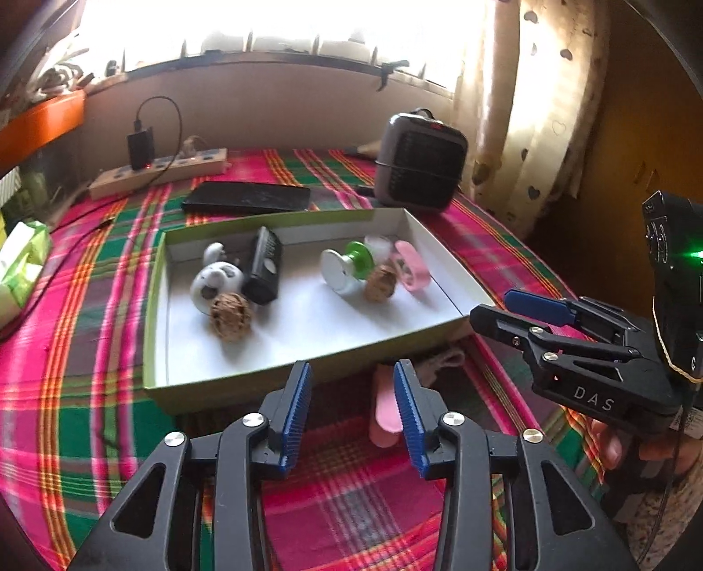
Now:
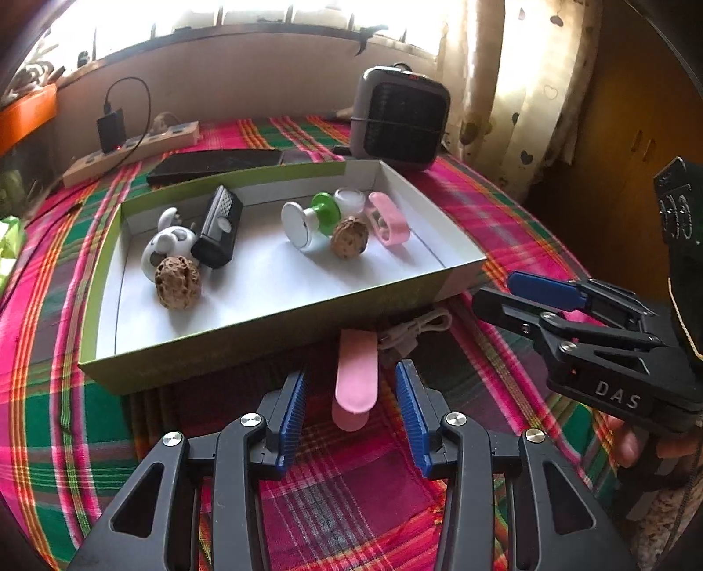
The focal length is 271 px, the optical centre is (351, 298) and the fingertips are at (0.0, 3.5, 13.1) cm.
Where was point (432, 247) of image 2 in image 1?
[448, 292]
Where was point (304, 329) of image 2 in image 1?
[345, 366]
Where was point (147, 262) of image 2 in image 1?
[198, 294]
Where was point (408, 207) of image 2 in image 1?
[428, 255]
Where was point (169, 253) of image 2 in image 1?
[220, 288]
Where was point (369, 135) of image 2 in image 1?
[393, 181]
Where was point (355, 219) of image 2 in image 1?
[387, 269]
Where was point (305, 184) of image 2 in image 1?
[338, 228]
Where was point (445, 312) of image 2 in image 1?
[460, 351]
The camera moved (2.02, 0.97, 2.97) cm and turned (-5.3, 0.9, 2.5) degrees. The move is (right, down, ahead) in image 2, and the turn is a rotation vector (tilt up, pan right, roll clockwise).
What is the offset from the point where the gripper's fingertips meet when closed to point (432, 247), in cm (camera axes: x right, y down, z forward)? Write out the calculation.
In image 1: (448, 292)
Lens distortion: too large to triangulate
Depth by eye: about 21.0 cm
Right of the camera: about 6.5 cm
Down from the camera: about -4.2 cm
Offset = (right, down, depth) - fingertips = (6.5, -4.2, 21.0) - (0.0, 3.5, 13.1) = (6.5, -7.7, 7.9) cm
Would the fingertips close on that exact spot? no
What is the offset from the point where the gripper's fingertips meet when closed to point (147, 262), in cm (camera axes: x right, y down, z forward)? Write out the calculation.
In image 1: (198, 294)
Lens distortion: too large to triangulate
Depth by eye: about 13.6 cm
Right of the camera: about -13.0 cm
Down from the camera: about -2.3 cm
Offset = (right, down, depth) - fingertips = (-13.0, -2.3, 13.6) - (0.0, 3.5, 13.1) = (-13.0, -5.8, 0.5) cm
Would the fingertips close on that exact spot? no
